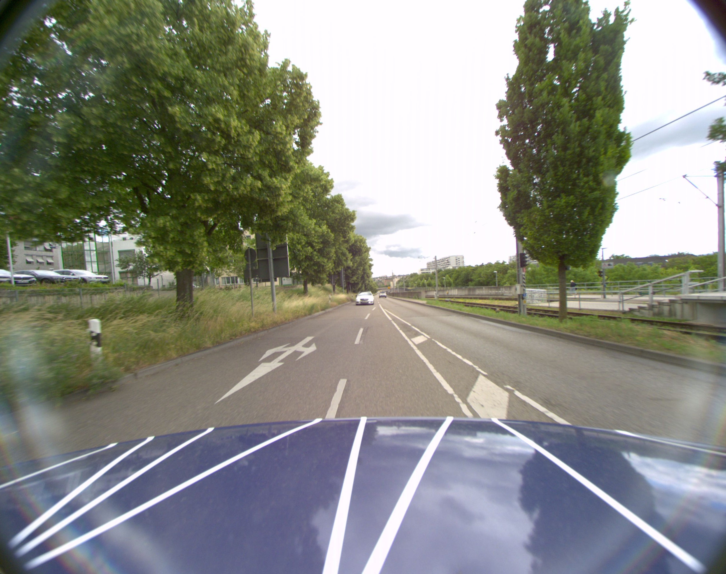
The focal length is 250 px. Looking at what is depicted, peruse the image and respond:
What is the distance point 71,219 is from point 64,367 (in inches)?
149

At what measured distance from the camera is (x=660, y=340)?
18.5 ft

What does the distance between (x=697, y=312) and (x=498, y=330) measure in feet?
25.8

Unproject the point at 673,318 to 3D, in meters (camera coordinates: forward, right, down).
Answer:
(10.52, 12.77, 1.17)

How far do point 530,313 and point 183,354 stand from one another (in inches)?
662

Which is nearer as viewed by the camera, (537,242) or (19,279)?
(537,242)

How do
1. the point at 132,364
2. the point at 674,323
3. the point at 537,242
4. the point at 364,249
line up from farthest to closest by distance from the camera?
1. the point at 364,249
2. the point at 674,323
3. the point at 537,242
4. the point at 132,364

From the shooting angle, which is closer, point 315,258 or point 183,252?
point 183,252

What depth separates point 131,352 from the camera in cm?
517

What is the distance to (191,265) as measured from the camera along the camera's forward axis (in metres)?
6.71

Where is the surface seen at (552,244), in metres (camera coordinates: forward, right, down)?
(8.44, 6.22, -1.50)

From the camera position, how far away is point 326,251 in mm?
21402

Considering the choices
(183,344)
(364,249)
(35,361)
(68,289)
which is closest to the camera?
(35,361)

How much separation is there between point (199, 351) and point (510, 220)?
435 inches

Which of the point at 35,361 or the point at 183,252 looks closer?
the point at 35,361

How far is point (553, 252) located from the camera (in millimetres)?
9703

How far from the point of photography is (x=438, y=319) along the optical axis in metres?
12.7

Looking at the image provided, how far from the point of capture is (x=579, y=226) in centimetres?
796

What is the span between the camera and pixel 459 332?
9.10 meters

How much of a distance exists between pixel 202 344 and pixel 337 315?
10.4 m

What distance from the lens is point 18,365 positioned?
3.42 meters

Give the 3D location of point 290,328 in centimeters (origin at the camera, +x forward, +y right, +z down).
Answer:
(1148, -334, 174)

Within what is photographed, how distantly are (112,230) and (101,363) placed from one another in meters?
3.77
